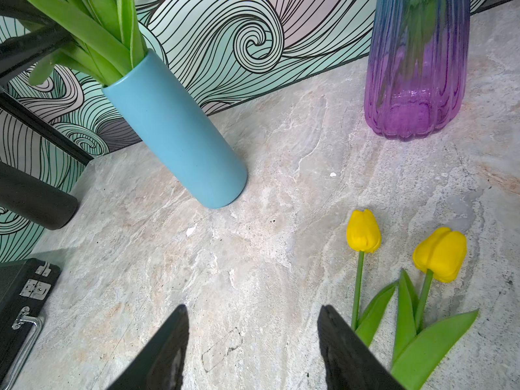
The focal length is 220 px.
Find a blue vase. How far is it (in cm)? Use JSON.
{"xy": [148, 96], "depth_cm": 24.1}
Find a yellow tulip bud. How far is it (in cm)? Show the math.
Location: (440, 252)
Endpoints: (432, 270), (450, 230)
Span in pixels = √((450 − 432)² + (270 − 230)²) = 44 px
Actual span ≈ 3.9 cm
Distance = focal length × actual span ÷ span in pixels = 220 × 3.9 ÷ 44 = 19.5 cm
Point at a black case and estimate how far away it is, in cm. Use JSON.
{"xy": [22, 285], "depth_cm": 42.5}
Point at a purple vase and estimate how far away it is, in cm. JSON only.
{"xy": [421, 31], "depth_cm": 21.1}
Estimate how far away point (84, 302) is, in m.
0.406
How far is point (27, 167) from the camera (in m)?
0.677
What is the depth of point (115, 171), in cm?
65.2
